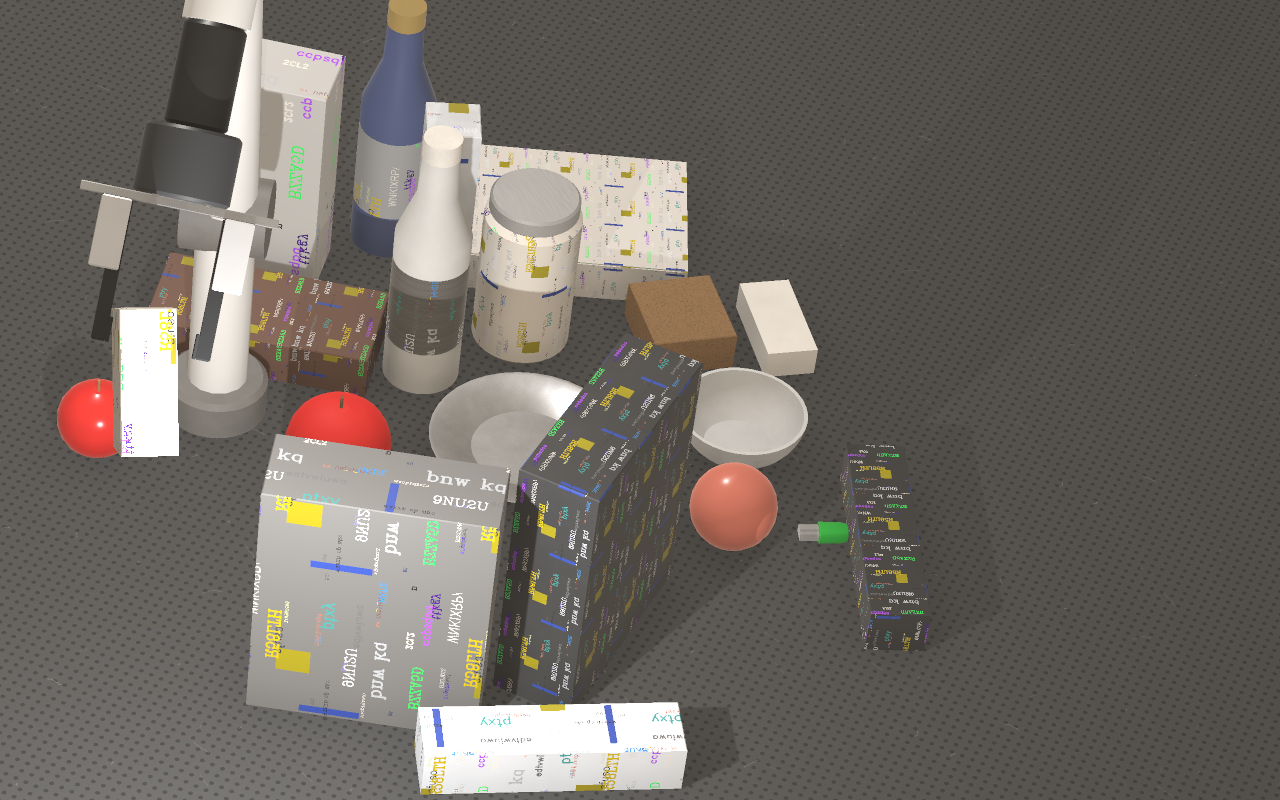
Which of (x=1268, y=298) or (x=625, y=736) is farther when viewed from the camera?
(x=1268, y=298)

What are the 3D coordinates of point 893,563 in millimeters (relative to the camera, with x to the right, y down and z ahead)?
(190, 122, 3263)

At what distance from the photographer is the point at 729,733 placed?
10.382 feet

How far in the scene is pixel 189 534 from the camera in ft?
10.692

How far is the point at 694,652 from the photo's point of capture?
3.223 metres

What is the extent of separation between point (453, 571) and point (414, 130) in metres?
0.536

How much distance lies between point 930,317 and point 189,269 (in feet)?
1.977

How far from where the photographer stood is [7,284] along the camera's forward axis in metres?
3.450

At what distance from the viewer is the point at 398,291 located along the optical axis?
3351 mm

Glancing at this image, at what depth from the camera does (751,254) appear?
3.580m

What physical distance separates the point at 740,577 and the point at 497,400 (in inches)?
9.97

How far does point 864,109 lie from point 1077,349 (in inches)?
13.29

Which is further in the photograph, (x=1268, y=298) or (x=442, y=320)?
(x=1268, y=298)

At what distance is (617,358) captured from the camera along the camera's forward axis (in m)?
3.134

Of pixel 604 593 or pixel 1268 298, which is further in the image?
pixel 1268 298

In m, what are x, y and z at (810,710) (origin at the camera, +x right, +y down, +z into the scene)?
(0.125, 0.227, 3.191)

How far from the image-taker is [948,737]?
10.453 feet
